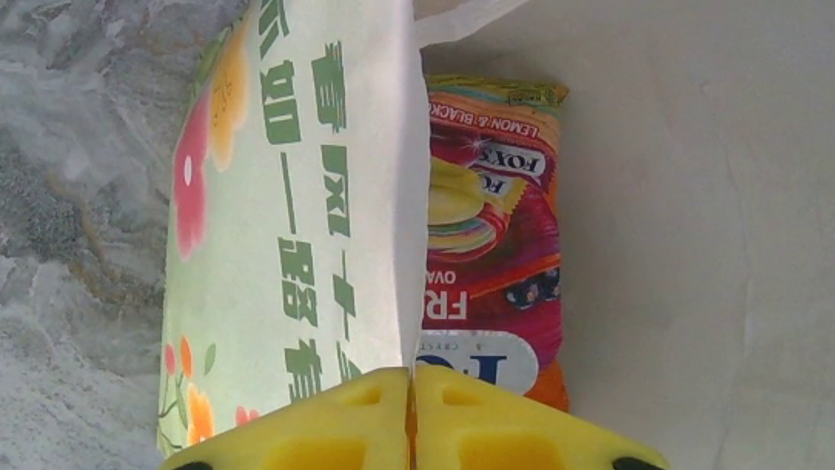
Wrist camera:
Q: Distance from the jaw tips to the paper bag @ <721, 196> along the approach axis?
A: Still 13 centimeters.
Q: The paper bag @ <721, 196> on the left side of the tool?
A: nope
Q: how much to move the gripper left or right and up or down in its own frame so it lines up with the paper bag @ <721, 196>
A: Move the gripper 12 centimeters right and 4 centimeters down.
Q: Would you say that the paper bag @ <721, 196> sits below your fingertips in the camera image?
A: Nope.
